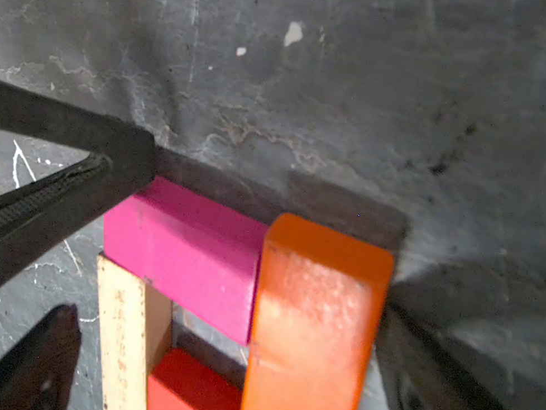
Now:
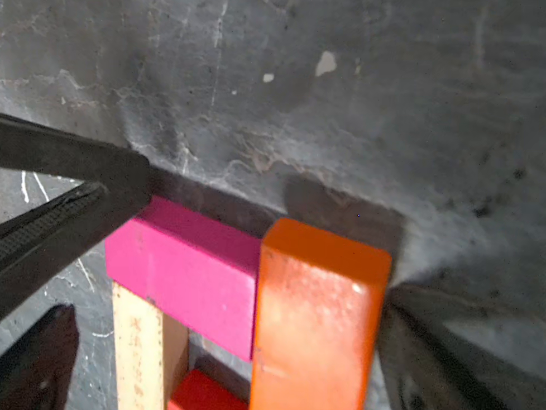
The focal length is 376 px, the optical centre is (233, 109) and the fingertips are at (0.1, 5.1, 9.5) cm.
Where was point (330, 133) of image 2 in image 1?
[298, 101]
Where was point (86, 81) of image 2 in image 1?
[74, 66]
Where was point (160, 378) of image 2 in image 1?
[142, 350]
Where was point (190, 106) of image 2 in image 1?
[170, 84]
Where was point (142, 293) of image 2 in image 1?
[137, 271]
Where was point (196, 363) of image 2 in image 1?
[178, 339]
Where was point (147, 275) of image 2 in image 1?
[146, 253]
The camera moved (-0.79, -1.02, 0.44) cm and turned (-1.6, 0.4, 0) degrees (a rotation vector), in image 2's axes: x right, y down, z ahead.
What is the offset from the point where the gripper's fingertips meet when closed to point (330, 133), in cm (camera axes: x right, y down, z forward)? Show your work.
Match in image 1: (298, 101)
Lens distortion: small
With the camera's turn undone = (298, 101) rotated by (1.6, -0.4, 0) degrees = (295, 91)
Disparity in y = 91 - 133 = -42 px
Pixels from centre = 91 - 109 = -18 px
Depth = (focal length × move down - pixels from centre × move ahead) / disparity = (376 × (-1.02) - (-18) × 0.44) / (-42) = (-383.52 - (-7.92)) / (-42) = -375.6 / (-42) = 8.9 cm
Right of the camera = (x - centre x) × depth / focal length = (330 - 233) × 8.9 / 376 = 2.3 cm
Down from the camera = (y - centre y) × depth / focal length = (133 - 109) × 8.9 / 376 = 0.6 cm
Offset = (right, down, depth) - fingertips = (2.3, 0.6, 8.9) - (0.1, 5.1, 9.5) = (2.2, -4.5, -0.6) cm
Between the fingers? no
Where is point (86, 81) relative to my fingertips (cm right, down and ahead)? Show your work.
Match in image 1: (74, 66)
Lens distortion: small
With the camera's turn undone = (74, 66) rotated by (1.6, -0.4, 0) degrees = (70, 55)
Disparity in y = 55 - 81 = -26 px
Pixels from centre = 55 - 109 = -54 px
Depth = (focal length × move down - pixels from centre × move ahead) / disparity = (376 × (-1.02) - (-54) × 0.44) / (-26) = (-383.52 - (-23.76)) / (-26) = -359.76 / (-26) = 13.8 cm
Right of the camera = (x - centre x) × depth / focal length = (86 - 233) × 13.8 / 376 = -5.4 cm
Down from the camera = (y - centre y) × depth / focal length = (81 - 109) × 13.8 / 376 = -1.0 cm
Offset = (right, down, depth) - fingertips = (-5.4, -1.0, 13.8) - (0.1, 5.1, 9.5) = (-5.5, -6.1, 4.3) cm
Between the fingers? no
